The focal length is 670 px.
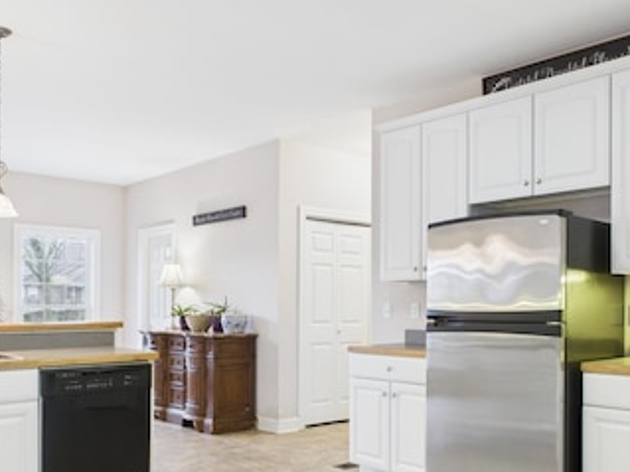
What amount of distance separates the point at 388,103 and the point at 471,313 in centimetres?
217

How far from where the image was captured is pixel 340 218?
6.50 metres

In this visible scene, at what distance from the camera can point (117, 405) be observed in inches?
138

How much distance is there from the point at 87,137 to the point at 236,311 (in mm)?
2076

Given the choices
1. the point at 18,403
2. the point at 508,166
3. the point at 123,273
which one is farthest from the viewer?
the point at 123,273

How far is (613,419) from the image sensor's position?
3034mm

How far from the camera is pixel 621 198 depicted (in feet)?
10.9

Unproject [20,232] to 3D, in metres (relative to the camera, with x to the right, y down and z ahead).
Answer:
(-3.30, -0.02, 7.57)

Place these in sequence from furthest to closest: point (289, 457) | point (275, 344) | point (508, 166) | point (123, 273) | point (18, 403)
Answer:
1. point (123, 273)
2. point (275, 344)
3. point (289, 457)
4. point (508, 166)
5. point (18, 403)

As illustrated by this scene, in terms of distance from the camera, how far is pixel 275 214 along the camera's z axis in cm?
608

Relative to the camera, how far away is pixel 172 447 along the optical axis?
5.24 metres

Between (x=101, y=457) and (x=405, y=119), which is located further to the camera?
(x=405, y=119)

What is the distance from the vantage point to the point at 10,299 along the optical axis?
7.41 m

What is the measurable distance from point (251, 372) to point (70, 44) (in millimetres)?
3254

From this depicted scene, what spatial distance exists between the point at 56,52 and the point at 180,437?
3.23 m

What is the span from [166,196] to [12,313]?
2.14m

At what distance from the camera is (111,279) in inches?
325

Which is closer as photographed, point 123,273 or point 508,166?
point 508,166

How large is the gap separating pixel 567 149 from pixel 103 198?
6.19 m

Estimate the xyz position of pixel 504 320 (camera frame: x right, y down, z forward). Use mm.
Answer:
(949, 430, 3297)

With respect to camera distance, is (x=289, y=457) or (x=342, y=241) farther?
(x=342, y=241)

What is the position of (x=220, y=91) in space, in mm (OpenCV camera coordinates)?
(-670, -1002, 4866)

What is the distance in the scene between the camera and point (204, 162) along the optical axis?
713 cm
